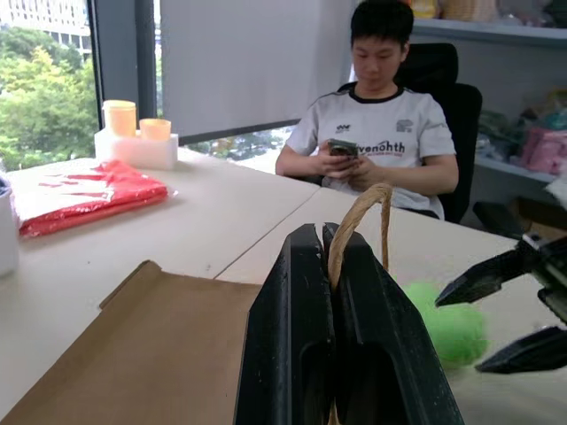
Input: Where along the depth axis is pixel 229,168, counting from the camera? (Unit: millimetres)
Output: 768 millimetres.
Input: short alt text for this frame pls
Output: Robot gripper at a white table, seated man behind
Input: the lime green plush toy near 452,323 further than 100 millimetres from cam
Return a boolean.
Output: True
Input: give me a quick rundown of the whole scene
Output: A white table by a window has a flat brown paper item, a red plastic-wrapped package, a white holder with orange items and a fuzzy green object on it. A man in a white T-shirt sits behind the table looking at his phone. Black gripper fingers are in the foreground, with another black gripper at the right edge.
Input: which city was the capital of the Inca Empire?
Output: Cusco
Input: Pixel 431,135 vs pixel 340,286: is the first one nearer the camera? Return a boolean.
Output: False
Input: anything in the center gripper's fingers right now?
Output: Yes, it's holding a loop of tan twine-like cord.
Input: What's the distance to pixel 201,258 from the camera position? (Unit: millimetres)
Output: 432 millimetres.
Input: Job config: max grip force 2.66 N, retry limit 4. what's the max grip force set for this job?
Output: 2.66 N
